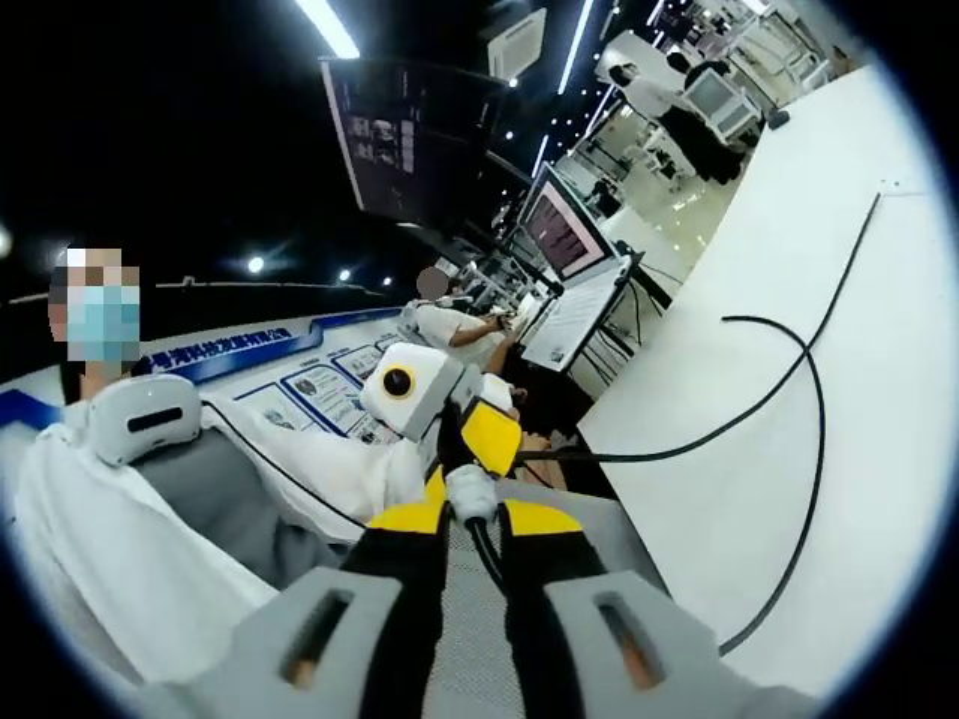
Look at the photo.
Check whether the width of the gland located at 468,489 is under 1 centimeter.

no

From this vantage point, how far off is the gland located at 468,489 in cm? A rough figure will do. Answer in a sentence.

The gland located at 468,489 is at a depth of 12 centimeters.

